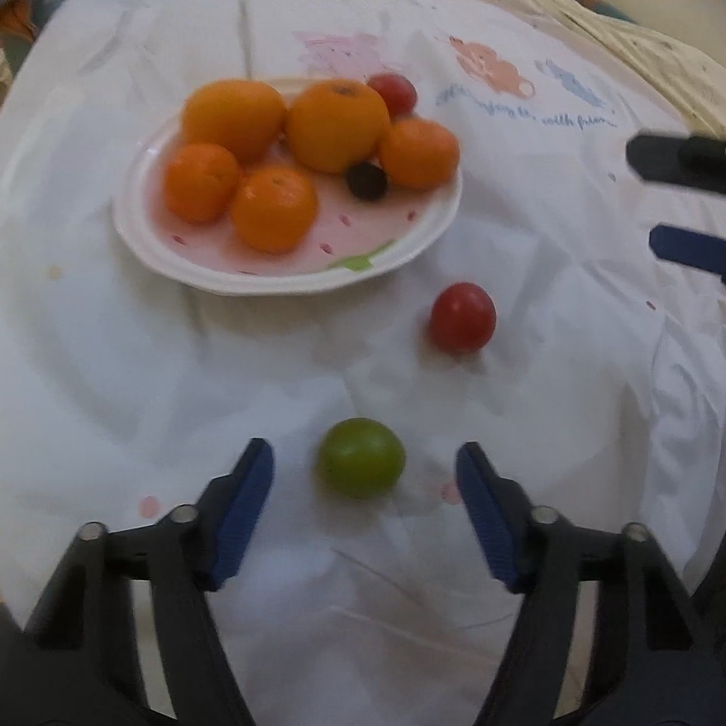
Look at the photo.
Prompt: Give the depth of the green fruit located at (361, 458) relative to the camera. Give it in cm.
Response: ~11.9 cm

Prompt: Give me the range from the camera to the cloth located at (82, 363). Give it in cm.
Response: ~11.8 cm

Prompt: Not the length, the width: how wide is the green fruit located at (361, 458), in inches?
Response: ~1.3 in

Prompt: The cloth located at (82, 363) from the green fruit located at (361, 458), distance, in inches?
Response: ~5.2 in

